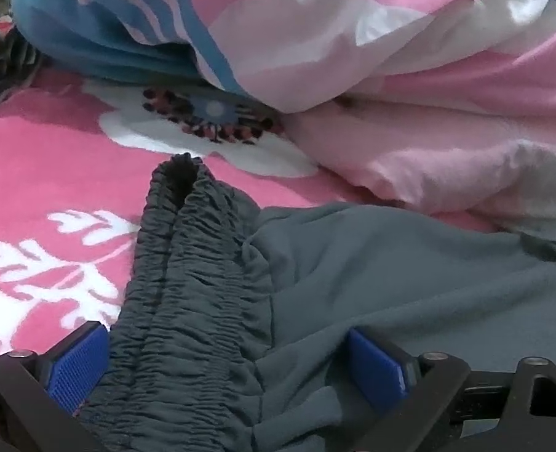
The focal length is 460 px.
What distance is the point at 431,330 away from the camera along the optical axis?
193mm

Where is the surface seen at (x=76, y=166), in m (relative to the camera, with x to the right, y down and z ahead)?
(-0.123, -0.037, 0.262)

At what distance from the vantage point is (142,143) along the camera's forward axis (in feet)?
1.055

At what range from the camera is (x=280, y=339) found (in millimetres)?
160

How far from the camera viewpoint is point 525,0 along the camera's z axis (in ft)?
0.851

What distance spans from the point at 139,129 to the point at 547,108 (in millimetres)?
322

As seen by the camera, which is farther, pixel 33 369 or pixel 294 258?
pixel 294 258

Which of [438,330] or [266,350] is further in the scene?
[438,330]

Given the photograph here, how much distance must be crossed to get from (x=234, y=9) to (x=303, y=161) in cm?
14.3

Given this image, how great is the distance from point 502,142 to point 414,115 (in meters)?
0.074

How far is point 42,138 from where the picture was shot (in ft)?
0.917

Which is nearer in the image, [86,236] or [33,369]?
[33,369]

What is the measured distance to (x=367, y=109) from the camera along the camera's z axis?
357 millimetres

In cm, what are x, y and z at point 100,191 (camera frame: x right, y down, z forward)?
(-10.0, -1.9, 24.6)

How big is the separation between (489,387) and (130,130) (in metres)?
0.313

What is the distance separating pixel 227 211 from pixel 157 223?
3.5 centimetres

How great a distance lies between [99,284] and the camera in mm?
182

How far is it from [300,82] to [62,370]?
27.8 centimetres

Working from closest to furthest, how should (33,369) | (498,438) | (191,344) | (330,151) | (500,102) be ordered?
(498,438) → (33,369) → (191,344) → (500,102) → (330,151)

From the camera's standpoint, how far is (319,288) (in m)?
0.188

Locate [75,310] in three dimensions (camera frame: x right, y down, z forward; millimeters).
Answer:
(-77, 33, 163)

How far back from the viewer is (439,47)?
287mm

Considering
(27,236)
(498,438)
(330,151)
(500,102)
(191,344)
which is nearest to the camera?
(498,438)
